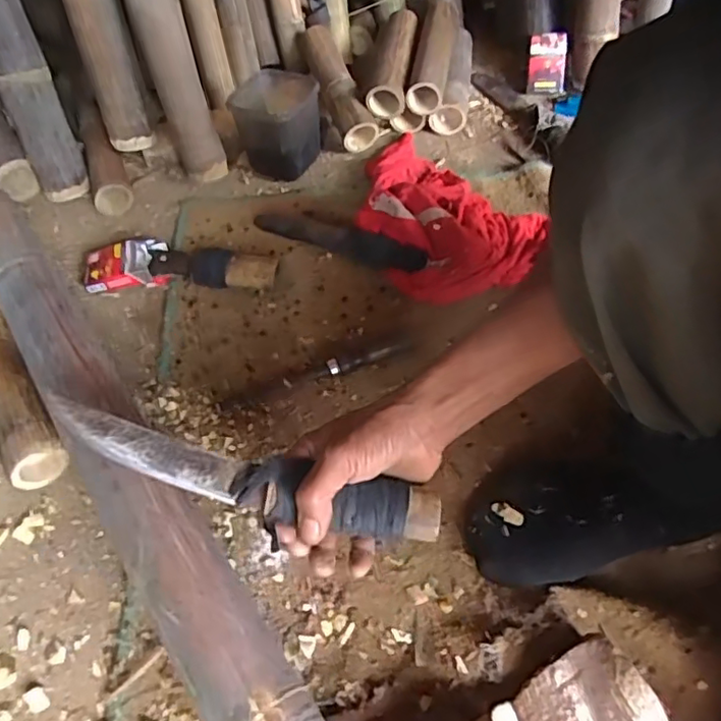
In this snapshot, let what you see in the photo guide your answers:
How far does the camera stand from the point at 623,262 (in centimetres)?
25.0

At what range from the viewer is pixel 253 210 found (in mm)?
846

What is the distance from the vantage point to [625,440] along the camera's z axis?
0.583 meters

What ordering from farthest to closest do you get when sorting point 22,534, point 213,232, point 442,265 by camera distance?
point 213,232 > point 442,265 > point 22,534

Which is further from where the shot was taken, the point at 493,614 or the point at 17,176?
the point at 17,176

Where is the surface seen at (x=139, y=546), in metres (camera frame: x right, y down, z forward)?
(-0.164, 0.135, 0.462)

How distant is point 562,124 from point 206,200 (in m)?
0.548

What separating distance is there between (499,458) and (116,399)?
14.47 inches

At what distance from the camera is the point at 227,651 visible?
42.7cm

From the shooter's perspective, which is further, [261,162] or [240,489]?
[261,162]

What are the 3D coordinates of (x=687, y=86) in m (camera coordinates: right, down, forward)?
(0.113, -0.095, 0.203)

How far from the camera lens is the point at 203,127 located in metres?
0.818

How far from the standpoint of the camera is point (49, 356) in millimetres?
565

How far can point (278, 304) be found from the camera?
745 millimetres

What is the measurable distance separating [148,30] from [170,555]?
0.638m

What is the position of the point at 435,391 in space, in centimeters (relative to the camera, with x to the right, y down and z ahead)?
(5.4, 2.1, 44.7)

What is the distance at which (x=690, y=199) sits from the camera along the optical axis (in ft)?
0.688

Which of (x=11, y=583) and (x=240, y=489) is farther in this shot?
(x=11, y=583)

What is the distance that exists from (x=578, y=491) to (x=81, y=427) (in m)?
0.417

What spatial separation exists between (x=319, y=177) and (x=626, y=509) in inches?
23.90

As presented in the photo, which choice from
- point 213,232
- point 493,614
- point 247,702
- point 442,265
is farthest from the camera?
point 213,232

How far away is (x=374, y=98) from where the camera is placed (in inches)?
33.90

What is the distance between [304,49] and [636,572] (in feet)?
3.095
